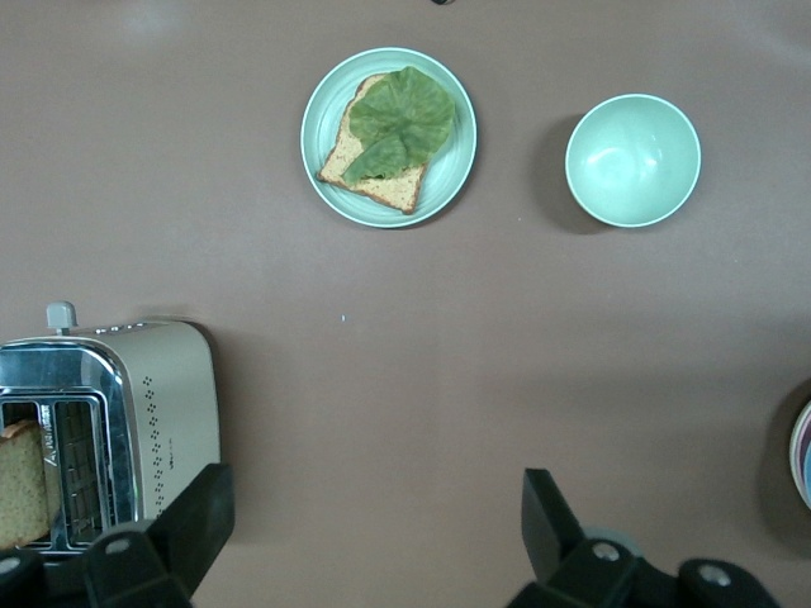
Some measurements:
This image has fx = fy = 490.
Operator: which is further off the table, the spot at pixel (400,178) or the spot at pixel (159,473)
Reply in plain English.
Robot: Of the spot at pixel (400,178) and the spot at pixel (159,473), the spot at pixel (159,473) is higher.
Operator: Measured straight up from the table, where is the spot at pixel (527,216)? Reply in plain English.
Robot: The spot at pixel (527,216) is 0.0 in above the table.
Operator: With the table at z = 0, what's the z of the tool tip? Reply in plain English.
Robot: The tool tip's height over the table is 16.7 in.
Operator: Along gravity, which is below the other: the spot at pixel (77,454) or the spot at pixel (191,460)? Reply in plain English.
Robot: Of the spot at pixel (77,454) and the spot at pixel (191,460), the spot at pixel (191,460) is lower.
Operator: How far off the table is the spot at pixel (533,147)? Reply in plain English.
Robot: Relative to the table, the height of the spot at pixel (533,147) is 0.0 in.
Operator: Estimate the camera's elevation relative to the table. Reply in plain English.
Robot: The camera is 22.9 in above the table.
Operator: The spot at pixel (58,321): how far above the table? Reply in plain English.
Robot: Measured up from the table, the spot at pixel (58,321) is at 4.9 in.
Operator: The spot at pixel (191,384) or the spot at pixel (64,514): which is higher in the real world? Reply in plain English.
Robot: Of the spot at pixel (191,384) and the spot at pixel (64,514), the spot at pixel (64,514) is higher.
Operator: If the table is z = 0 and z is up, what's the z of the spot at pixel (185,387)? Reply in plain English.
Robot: The spot at pixel (185,387) is 3.1 in above the table.
